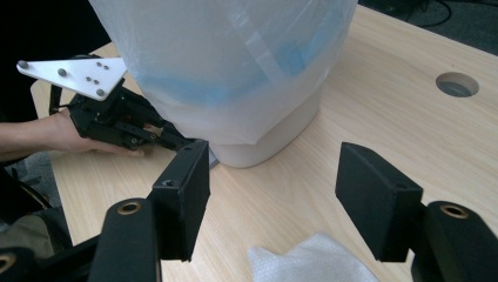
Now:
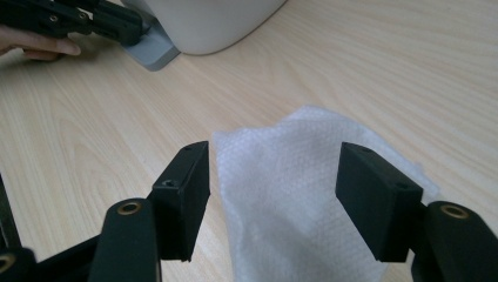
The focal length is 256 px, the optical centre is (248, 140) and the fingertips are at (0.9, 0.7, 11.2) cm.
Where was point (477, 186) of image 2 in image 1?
out of view
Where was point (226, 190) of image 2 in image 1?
out of view
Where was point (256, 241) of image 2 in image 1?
out of view
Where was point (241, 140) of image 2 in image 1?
[271, 266]
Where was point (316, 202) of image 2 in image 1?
out of view
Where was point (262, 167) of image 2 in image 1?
out of view
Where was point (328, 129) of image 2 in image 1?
[333, 264]
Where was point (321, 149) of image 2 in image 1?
[327, 278]
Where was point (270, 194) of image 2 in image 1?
out of view
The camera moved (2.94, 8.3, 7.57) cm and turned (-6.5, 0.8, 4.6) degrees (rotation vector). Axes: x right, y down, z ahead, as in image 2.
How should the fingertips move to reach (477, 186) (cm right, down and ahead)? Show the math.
In image 1: out of view, so can't triangulate
Depth by eye ≈ 15.2 cm
Right of the camera = (x − centre x) × depth ÷ focal length = (477 − 248) × 15.2 ÷ 256 = 13.6 cm
Down from the camera = (y − centre y) × depth ÷ focal length = (186 − 140) × 15.2 ÷ 256 = 2.7 cm
From the fingertips = (right, down, depth) − fingertips = (13.6, 2.7, 15.2) − (0.9, 0.7, 11.2) = (12.7, 2.0, 4.0) cm
Would closing now pinch that exact spot? no
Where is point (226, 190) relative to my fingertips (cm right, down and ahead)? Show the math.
In image 1: out of view, so can't triangulate
Depth by eye ≈ 15.7 cm
Right of the camera = (x − centre x) × depth ÷ focal length = (226 − 248) × 15.7 ÷ 256 = -1.3 cm
Down from the camera = (y − centre y) × depth ÷ focal length = (190 − 140) × 15.7 ÷ 256 = 3.1 cm
From the fingertips = (right, down, depth) − fingertips = (-1.3, 3.1, 15.7) − (0.9, 0.7, 11.2) = (-2.2, 2.4, 4.5) cm
Would closing now pinch that exact spot? no
